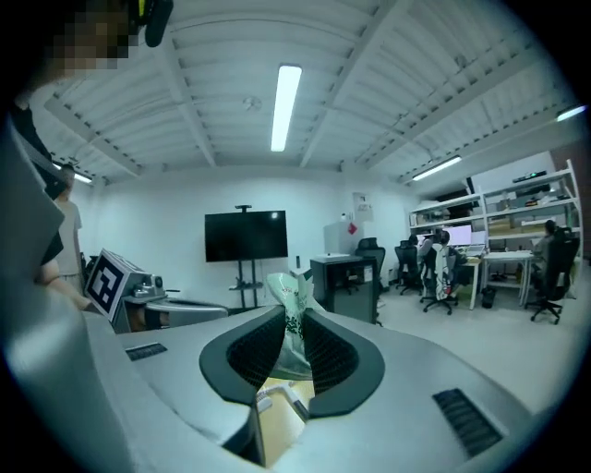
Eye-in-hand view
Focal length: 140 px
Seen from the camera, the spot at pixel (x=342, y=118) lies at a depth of 2.5 m.
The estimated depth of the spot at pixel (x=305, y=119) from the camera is 2.6 m.
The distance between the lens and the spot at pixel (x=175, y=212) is 3.3 m.
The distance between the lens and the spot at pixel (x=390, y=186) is 4.8 m.
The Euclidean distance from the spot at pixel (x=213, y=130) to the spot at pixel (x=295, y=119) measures 1.9 m.
